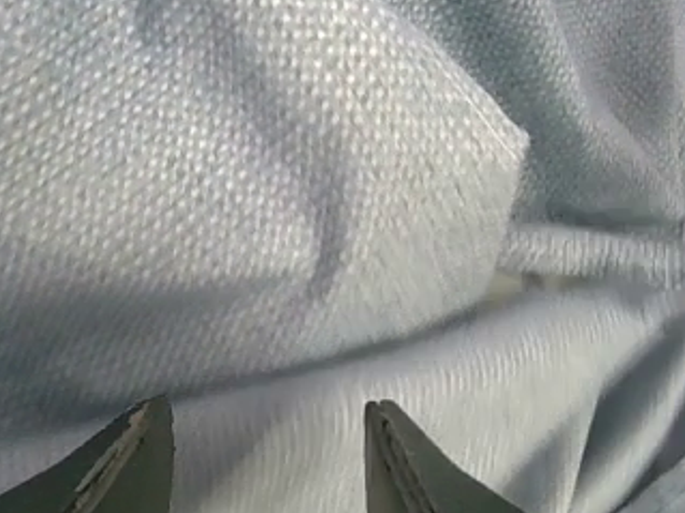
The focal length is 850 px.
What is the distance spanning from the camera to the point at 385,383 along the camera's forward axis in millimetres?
182

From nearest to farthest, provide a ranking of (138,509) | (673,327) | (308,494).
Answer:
1. (138,509)
2. (308,494)
3. (673,327)

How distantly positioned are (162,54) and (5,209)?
38mm

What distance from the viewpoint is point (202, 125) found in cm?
15.0

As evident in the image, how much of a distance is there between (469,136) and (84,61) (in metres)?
0.075

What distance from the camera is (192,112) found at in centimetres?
14.9

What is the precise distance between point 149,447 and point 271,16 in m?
0.074

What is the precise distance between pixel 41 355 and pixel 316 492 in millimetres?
63

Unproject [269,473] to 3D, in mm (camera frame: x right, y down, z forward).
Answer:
(-15, 44, 167)

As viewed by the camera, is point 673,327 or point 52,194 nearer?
point 52,194

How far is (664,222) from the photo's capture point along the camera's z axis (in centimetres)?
26.3

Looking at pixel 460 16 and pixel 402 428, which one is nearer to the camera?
pixel 402 428

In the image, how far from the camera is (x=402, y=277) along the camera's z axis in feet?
0.590

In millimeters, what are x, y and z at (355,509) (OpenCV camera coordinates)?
(3, 55, 179)

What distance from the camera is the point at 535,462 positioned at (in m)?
0.220

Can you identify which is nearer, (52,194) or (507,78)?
(52,194)

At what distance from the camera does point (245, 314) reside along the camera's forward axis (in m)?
0.165

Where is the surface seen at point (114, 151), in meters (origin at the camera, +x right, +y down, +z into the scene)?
(-0.039, -0.018, 0.143)

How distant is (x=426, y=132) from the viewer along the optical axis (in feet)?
0.540

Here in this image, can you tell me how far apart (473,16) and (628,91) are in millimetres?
86

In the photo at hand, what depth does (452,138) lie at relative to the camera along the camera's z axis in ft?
0.553

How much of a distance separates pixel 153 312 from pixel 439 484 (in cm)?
7.4

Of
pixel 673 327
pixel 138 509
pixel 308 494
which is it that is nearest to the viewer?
pixel 138 509
